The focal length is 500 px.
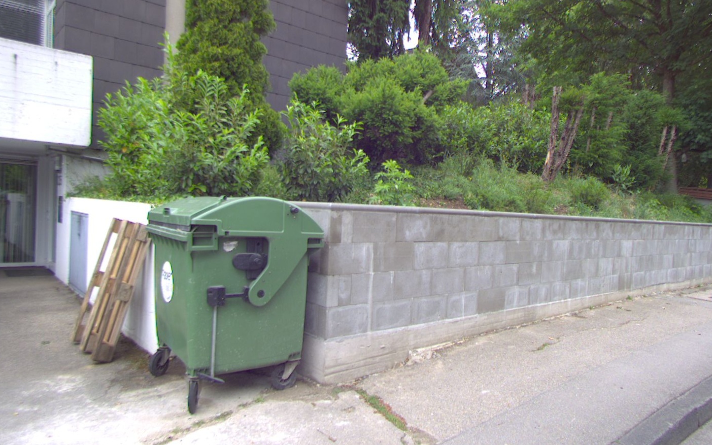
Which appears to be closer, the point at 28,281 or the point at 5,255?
the point at 28,281

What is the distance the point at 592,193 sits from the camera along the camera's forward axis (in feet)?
32.7

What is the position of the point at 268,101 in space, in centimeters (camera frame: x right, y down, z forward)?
(-98, -132, 577)

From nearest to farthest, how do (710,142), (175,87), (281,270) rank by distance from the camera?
(281,270), (175,87), (710,142)

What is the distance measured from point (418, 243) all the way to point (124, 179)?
4798 millimetres

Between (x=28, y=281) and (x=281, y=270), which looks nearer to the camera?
(x=281, y=270)

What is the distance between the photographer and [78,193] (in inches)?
300

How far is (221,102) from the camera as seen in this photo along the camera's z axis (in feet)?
17.6

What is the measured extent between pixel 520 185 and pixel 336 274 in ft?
20.8

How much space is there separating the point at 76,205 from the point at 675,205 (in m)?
15.3

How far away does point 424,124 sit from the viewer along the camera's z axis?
741 cm

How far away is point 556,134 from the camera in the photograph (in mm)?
12843

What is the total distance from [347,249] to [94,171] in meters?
6.06

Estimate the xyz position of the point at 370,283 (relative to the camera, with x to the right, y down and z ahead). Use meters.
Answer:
(0.13, 0.50, 4.34)

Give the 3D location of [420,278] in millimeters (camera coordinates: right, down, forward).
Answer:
(610, 510, 4723)

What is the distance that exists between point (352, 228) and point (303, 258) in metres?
0.53

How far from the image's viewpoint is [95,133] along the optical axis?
8.23 m

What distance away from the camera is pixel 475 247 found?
5.20 meters

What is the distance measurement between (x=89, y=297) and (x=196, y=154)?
1712 mm

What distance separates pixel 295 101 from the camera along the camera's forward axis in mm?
5686

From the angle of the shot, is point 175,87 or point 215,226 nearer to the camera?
point 215,226

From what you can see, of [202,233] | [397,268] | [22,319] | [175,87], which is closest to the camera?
[202,233]

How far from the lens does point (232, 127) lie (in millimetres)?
5295
